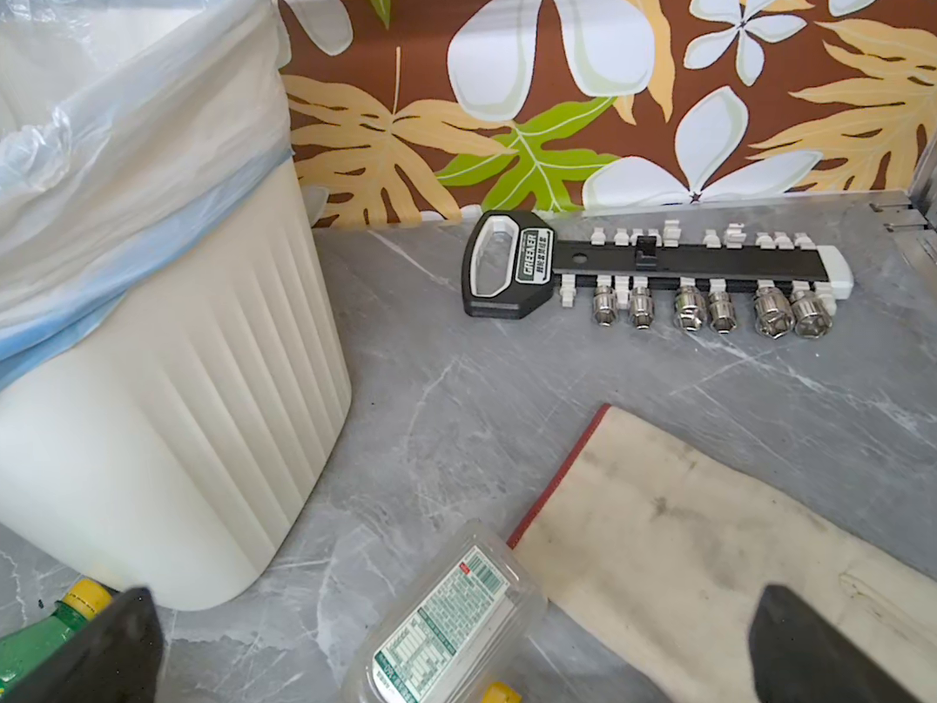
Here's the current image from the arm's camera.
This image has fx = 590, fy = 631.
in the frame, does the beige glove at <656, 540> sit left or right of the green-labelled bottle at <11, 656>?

right

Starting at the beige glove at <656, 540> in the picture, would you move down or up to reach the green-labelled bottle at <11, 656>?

down

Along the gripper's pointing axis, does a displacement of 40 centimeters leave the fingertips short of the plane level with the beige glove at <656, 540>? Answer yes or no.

No.

